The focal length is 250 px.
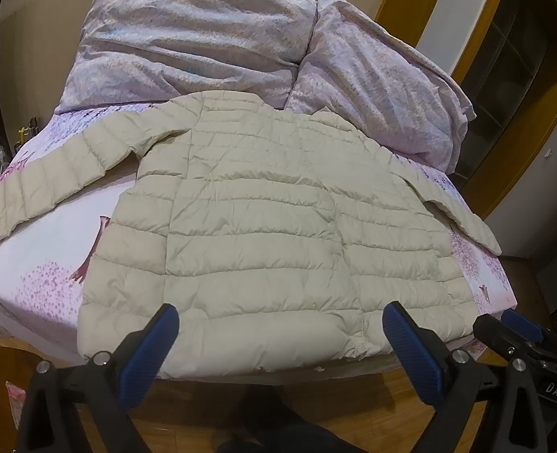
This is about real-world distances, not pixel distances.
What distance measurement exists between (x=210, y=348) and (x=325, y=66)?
0.64 m

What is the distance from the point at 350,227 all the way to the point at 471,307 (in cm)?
24.5

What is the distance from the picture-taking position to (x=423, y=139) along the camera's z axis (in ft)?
1.97

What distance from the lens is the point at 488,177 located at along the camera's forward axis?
122.3cm

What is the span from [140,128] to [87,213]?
0.17 meters

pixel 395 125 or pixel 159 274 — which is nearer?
pixel 159 274

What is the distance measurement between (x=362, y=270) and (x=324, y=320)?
0.10 meters

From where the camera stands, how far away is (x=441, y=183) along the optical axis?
0.64 metres

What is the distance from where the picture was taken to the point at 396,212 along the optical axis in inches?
15.10

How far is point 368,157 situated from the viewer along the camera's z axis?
51.8 centimetres

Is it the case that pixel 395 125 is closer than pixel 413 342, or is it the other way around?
pixel 413 342

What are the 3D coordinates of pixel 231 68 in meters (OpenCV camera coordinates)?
(-0.109, -0.364, 0.476)

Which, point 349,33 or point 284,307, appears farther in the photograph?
point 349,33

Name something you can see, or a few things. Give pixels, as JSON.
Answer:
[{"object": "bed", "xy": [23, 265]}]

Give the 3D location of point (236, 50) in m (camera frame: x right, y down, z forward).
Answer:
(-0.096, -0.404, 0.456)

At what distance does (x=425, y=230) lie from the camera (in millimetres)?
367

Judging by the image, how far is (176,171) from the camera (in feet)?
1.00

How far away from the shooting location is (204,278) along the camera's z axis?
8.83 inches
